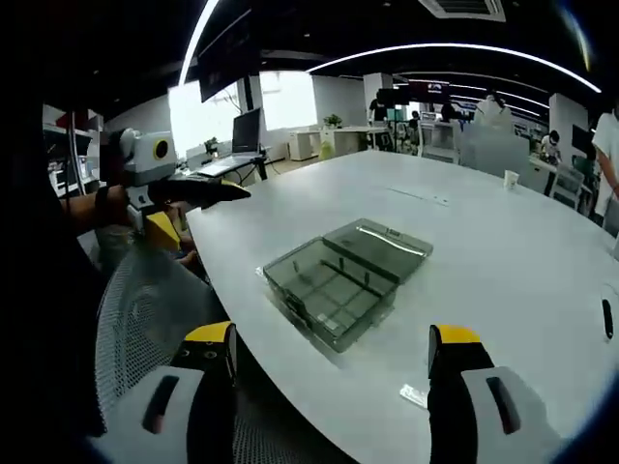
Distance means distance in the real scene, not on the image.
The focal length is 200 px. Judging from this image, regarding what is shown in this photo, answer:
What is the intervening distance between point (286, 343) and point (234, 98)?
4.96 meters

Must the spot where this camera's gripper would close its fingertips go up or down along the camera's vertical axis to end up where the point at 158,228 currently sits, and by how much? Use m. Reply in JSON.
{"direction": "up", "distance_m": 0.062}

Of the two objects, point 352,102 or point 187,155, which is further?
point 352,102

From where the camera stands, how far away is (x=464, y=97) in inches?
146.33

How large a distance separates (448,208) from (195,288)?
0.62 metres

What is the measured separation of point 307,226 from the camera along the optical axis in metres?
0.48

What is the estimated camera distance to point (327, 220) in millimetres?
496

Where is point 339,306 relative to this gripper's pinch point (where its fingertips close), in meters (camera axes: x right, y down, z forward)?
(0.008, 0.044, 0.149)

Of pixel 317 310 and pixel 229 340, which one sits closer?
pixel 229 340

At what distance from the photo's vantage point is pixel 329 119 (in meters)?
4.16

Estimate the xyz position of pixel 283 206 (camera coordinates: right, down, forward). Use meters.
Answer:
(-0.129, -0.091, 0.607)

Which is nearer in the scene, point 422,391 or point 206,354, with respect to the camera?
point 206,354

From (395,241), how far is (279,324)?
0.25 meters

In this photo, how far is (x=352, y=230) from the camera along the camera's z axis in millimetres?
398

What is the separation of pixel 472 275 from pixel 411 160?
894mm

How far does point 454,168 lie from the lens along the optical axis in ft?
2.85

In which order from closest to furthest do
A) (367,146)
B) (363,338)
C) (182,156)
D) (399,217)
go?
(363,338)
(399,217)
(182,156)
(367,146)

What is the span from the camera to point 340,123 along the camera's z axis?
14.014 ft

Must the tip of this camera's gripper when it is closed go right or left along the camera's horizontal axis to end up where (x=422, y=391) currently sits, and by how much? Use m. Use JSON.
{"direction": "right", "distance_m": 0.092}

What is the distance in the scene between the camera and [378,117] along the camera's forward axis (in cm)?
391.2

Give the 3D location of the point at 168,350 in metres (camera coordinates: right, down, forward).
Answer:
(-0.182, 0.132, 0.154)

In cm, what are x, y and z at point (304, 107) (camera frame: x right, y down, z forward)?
(-60.0, -345.2, 467.7)

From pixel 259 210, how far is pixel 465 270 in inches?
22.20

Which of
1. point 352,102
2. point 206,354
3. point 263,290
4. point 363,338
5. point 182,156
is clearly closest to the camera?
point 206,354

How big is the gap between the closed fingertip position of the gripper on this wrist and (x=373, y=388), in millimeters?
123

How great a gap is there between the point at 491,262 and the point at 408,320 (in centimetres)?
22.6

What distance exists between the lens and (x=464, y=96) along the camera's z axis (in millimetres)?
3661
